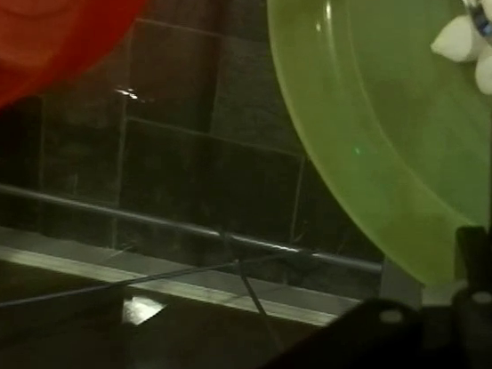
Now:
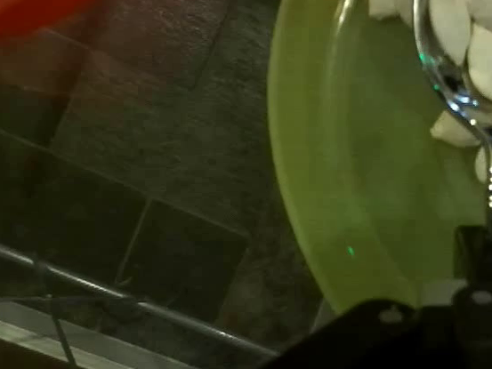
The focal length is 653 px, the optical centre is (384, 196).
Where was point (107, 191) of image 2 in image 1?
[265, 160]
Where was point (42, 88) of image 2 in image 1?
[191, 81]
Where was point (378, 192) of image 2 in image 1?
[399, 130]
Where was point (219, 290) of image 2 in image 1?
hidden
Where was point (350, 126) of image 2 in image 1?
[361, 77]
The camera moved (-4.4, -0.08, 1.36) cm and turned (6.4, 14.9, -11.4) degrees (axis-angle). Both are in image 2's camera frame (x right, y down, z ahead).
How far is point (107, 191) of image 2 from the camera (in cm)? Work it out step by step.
Same point in image 1: (265, 160)
Lens distortion: small
Without the rotation = (265, 160) rotated by (-6.4, -14.9, 11.4) degrees = (81, 190)
Parallax in x = 81 - 107 = -26 px
Pixels from centre = 81 - 384 = -303 px
Depth = (focal length * move right - pixels from centre * move ahead) / parallax = (653 * (-4.4) - (-303) * 1.36) / (-26) = (-2873.2 - (-412.08)) / (-26) = -2461.12 / (-26) = 94.7 cm
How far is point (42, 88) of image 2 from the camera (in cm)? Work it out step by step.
Same point in image 1: (191, 81)
Lens distortion: small
Without the rotation = (191, 81) rotated by (-6.4, -14.9, 11.4) degrees = (16, 89)
Parallax in x = 16 - 42 = -26 px
Pixels from centre = 16 - 384 = -368 px
Depth = (focal length * move right - pixels from centre * move ahead) / parallax = (653 * (-4.4) - (-368) * 1.36) / (-26) = (-2873.2 - (-500.48)) / (-26) = -2372.72 / (-26) = 91.3 cm
